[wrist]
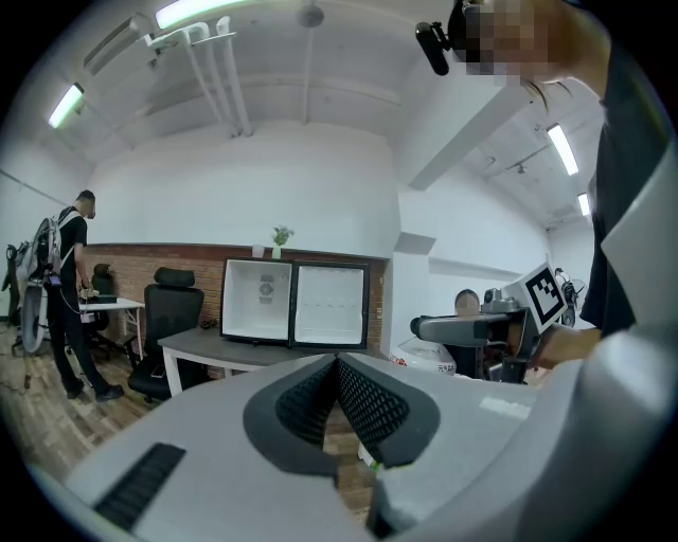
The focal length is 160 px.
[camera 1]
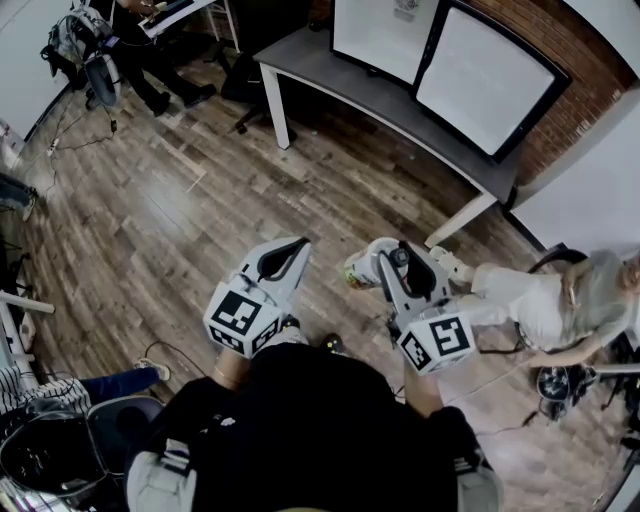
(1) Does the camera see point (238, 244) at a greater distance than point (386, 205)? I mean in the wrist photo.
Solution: No
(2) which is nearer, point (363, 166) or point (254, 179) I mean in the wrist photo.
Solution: Point (254, 179)
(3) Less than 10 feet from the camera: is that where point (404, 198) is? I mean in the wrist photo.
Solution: Yes
